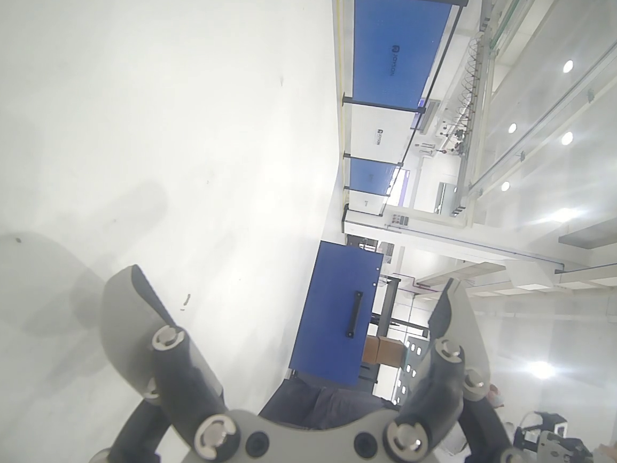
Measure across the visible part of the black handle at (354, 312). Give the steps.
Real span ≈ 14.0 cm
Edges: (349, 337), (359, 291)
Span in pixels = √((359 − 349)² + (337 − 291)²) = 47 px
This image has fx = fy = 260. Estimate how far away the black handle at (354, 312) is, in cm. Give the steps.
Depth = focal length × real span ÷ span in pixels = 260 × 14.0 ÷ 47 = 77.4 cm
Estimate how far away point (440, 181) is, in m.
6.436
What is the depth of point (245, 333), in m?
0.294
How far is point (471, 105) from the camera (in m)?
5.278
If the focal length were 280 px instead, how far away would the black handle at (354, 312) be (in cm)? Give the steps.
Depth = focal length × real span ÷ span in pixels = 280 × 14.0 ÷ 47 = 83.4 cm
